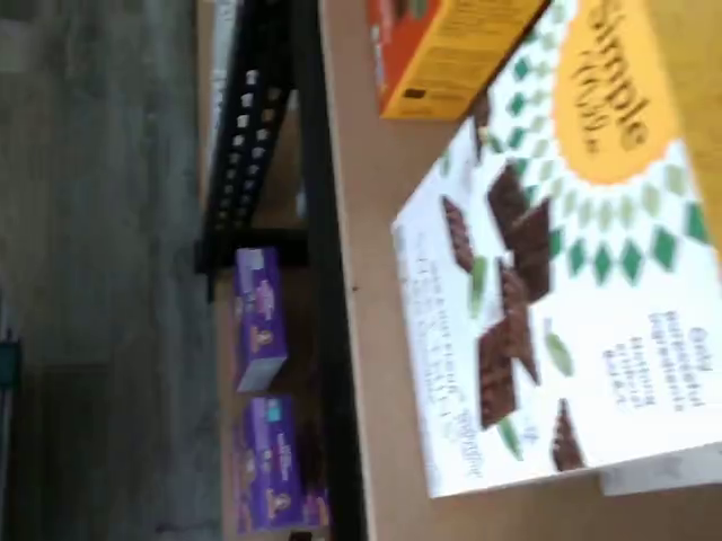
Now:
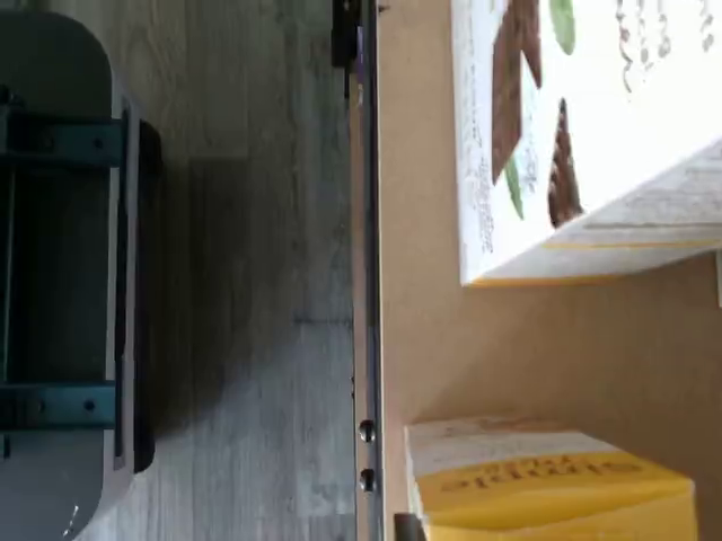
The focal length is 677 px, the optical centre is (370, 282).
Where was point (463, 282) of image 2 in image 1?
[433, 495]
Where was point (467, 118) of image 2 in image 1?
[439, 376]
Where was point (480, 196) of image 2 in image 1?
[462, 435]
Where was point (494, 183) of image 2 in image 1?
[483, 430]
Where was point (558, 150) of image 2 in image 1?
[561, 426]
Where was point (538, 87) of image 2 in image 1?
[537, 385]
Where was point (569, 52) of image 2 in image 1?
[568, 375]
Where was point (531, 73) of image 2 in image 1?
[528, 375]
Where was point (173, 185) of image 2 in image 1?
[25, 392]
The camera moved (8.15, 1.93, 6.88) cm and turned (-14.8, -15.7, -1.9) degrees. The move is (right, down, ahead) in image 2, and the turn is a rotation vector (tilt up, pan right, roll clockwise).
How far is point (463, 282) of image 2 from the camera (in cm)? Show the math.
Match in image 1: (433, 495)
Lens distortion: small
Corrected for the turn = (433, 495) rotated by (14.8, 15.7, 1.9) degrees = (619, 325)
Parallax in x = 619 - 463 = 156 px
Pixels from centre = 619 - 370 = 249 px
Depth = (focal length · move right - pixels from centre · move ahead) / parallax = (677 · 8.15 - 249 · 6.88) / 156 = (5517.55 - 1713.12) / 156 = 3804.43 / 156 = 24.4 cm
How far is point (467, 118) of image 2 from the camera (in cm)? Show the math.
Match in image 1: (439, 376)
Lens distortion: small
Corrected for the turn = (439, 376) rotated by (14.8, 15.7, 1.9) degrees = (637, 205)
Parallax in x = 637 - 467 = 170 px
Pixels from centre = 637 - 370 = 267 px
Depth = (focal length · move right - pixels from centre · move ahead) / parallax = (677 · 8.15 - 267 · 6.88) / 170 = (5517.55 - 1836.96) / 170 = 3680.59 / 170 = 21.7 cm
